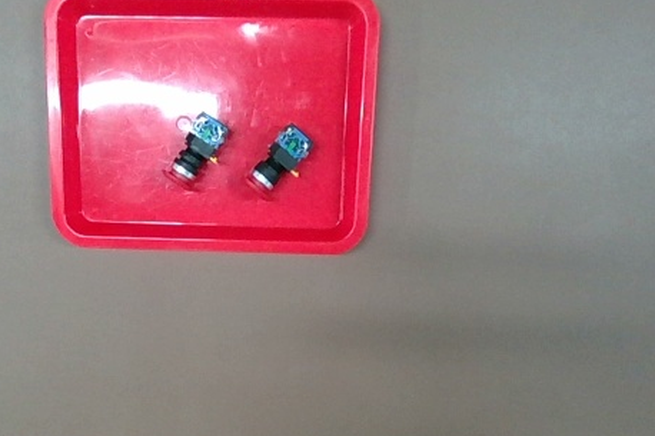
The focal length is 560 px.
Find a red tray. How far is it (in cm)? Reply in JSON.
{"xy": [145, 55], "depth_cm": 57.9}
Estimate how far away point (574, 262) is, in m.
0.612
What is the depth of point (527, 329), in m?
0.630
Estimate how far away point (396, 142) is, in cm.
59.1
